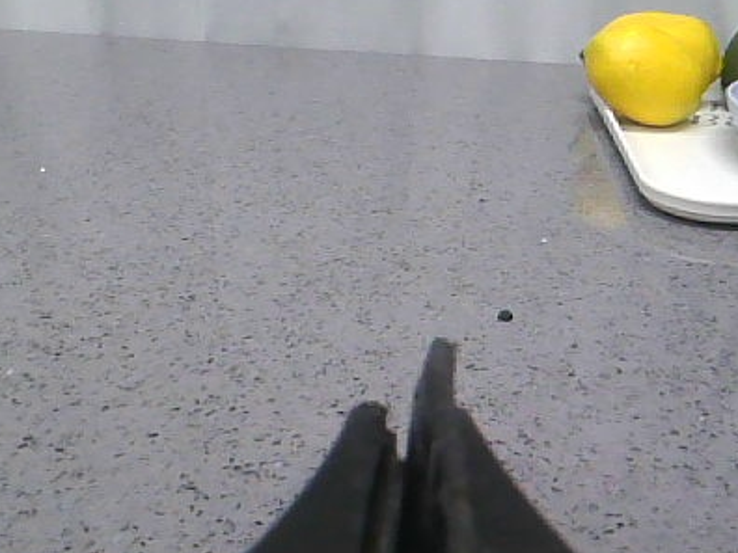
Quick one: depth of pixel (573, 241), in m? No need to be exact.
0.40 meters from the camera.
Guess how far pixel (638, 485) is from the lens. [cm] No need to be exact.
25 centimeters.
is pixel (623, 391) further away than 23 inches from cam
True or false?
False
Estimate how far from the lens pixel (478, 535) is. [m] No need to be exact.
It's about 0.08 meters away.
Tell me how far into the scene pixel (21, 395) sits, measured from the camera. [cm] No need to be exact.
29 centimeters or so.
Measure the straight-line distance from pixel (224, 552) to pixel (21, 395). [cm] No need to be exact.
Roughly 10 centimeters in a straight line.
